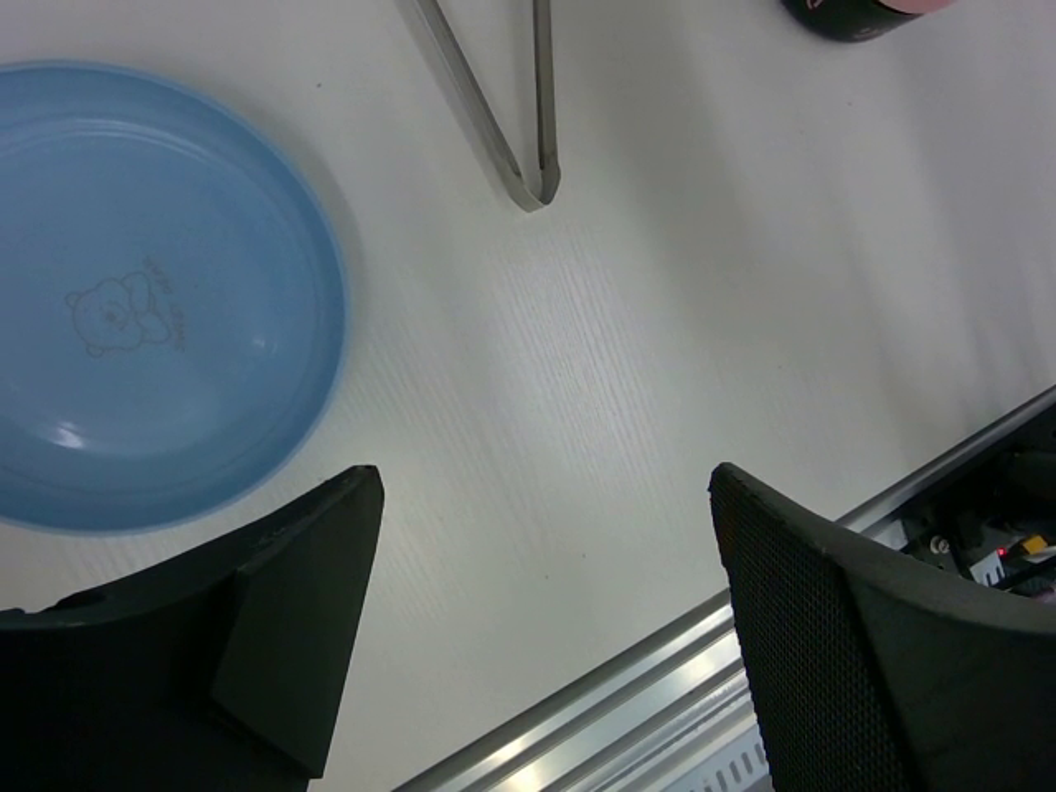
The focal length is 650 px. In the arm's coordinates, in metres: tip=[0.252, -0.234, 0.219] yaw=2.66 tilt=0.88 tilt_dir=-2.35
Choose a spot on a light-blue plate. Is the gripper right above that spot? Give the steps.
Light-blue plate: at (149, 297)
Spot straight below the gripper: (418, 417)
Offset right in the picture ≈ -0.124 m
Offset up in the picture ≈ 0.060 m
Picture right, in the arm's axes = (cos(yaw), sin(yaw)) = (cos(2.66), sin(2.66)) = (-0.886, 0.463)
Picture up, in the arm's axes = (-sin(yaw), cos(yaw)) = (-0.463, -0.886)
Move = offset right · picture right + offset up · picture up = -0.124 · (-0.886, 0.463) + 0.060 · (-0.463, -0.886) = (0.082, -0.111) m
Target = tip + move = (0.252, -0.234) + (0.082, -0.111) = (0.334, -0.345) m
Distance to move = √(0.082² + (-0.111)²) = 0.138 m
Lined up (within 0.02 m)? 0.138 ≥ 0.02, so no
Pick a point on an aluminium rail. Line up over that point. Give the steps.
Aluminium rail: at (693, 660)
Spot straight below the gripper: (418, 417)
Offset right in the picture ≈ 0.172 m
Offset up in the picture ≈ -0.163 m
Picture right, in the arm's axes = (cos(yaw), sin(yaw)) = (cos(2.66), sin(2.66)) = (-0.886, 0.463)
Picture up, in the arm's axes = (-sin(yaw), cos(yaw)) = (-0.463, -0.886)
Move = offset right · picture right + offset up · picture up = 0.172 · (-0.886, 0.463) + (-0.163) · (-0.463, -0.886) = (-0.077, 0.224) m
Target = tip + move = (0.252, -0.234) + (-0.077, 0.224) = (0.175, -0.010) m
Distance to move = √((-0.077)² + 0.224²) = 0.237 m
Lined up to begin with (within 0.02 m)? 0.237 ≥ 0.02, so no
